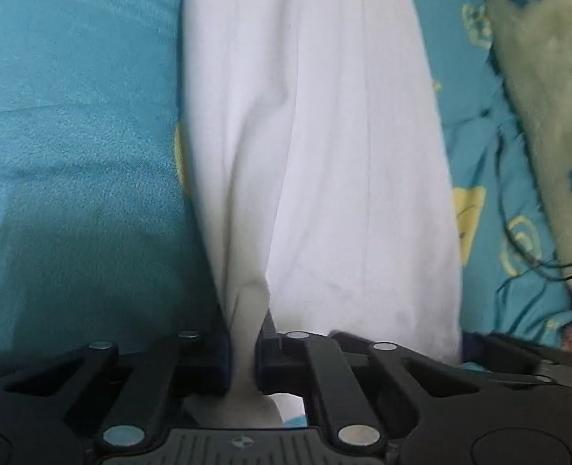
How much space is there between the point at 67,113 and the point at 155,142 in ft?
0.151

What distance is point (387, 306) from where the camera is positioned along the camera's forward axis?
21.0 centimetres

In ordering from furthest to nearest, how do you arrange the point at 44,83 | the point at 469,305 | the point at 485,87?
1. the point at 485,87
2. the point at 469,305
3. the point at 44,83

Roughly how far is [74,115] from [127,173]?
3.9cm

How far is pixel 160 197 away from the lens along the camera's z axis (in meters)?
0.182

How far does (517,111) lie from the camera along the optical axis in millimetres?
446

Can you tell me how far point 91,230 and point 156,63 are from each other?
0.306ft

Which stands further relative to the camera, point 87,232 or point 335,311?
point 335,311

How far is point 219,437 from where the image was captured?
0.205 ft

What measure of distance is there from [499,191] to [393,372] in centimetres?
40.9

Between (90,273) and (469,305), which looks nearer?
(90,273)

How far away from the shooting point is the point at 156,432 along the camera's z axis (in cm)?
6.1

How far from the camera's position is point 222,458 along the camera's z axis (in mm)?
57

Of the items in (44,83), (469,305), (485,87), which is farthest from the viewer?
(485,87)

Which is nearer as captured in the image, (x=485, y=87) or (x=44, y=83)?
(x=44, y=83)

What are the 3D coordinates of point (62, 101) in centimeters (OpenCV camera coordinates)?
(-10.4, -6.2, 16.1)

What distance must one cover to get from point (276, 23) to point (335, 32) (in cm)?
4.9

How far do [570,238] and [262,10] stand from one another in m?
0.471

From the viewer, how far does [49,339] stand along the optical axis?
0.486 ft

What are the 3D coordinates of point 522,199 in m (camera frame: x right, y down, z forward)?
(0.297, -0.039, 0.436)

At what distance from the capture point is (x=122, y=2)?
0.180m

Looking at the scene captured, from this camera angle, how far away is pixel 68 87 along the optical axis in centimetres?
16.3

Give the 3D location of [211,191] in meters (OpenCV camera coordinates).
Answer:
(-0.030, -0.016, 0.158)
